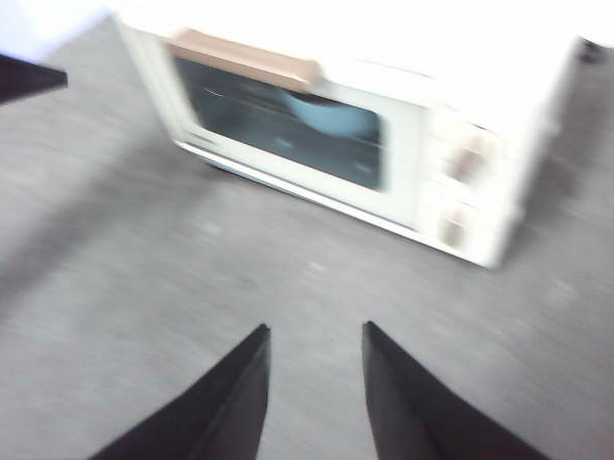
1. Could you tell me how far apart the point at (345, 355) and the point at (328, 277) really are in millimetres?
Approximately 79 mm
2. Find the real distance, not the image one, between the point at (529, 110) and the point at (440, 38). [millimetres]
Approximately 79 mm
3. Give me the depth of the point at (345, 355). [millimetres]
Approximately 391 mm
4. Is the point at (49, 409) nearer the camera than the point at (440, 38), or is it the reverse?
The point at (440, 38)
5. How far away from the viewer does the point at (529, 110) sit in millimetres?
Approximately 268 mm
